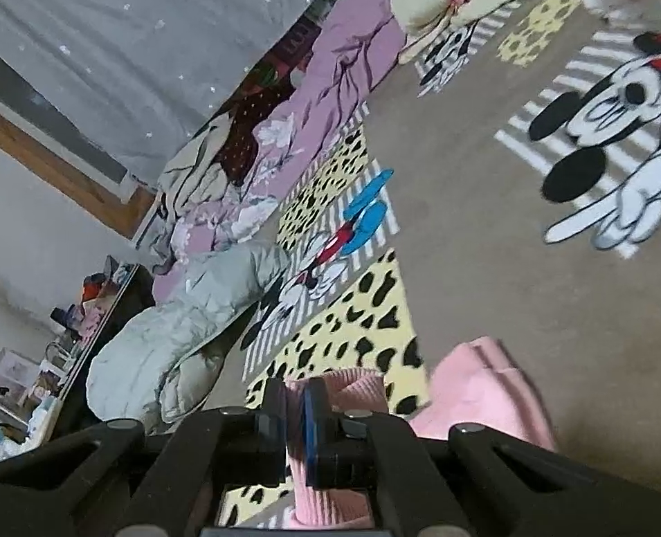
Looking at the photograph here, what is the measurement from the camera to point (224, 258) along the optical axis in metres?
1.02

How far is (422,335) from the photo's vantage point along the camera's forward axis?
45.7 cm

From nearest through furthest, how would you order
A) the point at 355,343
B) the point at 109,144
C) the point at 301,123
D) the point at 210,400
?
the point at 355,343 < the point at 210,400 < the point at 301,123 < the point at 109,144

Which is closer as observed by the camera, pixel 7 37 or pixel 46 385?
pixel 7 37

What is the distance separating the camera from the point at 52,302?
2.17 m

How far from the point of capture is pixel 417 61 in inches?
41.75

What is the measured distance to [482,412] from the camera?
0.30 m

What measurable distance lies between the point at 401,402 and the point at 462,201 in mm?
234

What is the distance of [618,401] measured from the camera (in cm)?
25.2

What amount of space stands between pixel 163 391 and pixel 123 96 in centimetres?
118.9

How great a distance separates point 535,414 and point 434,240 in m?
0.28

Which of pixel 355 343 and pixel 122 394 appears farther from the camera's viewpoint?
pixel 122 394

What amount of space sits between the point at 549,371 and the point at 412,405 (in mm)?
131

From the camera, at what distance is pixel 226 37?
5.118 feet

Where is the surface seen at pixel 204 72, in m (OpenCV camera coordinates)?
(-0.416, -0.662, 1.614)

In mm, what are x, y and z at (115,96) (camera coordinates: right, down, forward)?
(-749, -610, 1639)

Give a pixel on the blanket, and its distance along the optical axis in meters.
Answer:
(645, 353), 0.252 meters

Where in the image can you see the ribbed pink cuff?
[355, 389]

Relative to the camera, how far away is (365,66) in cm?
124.8
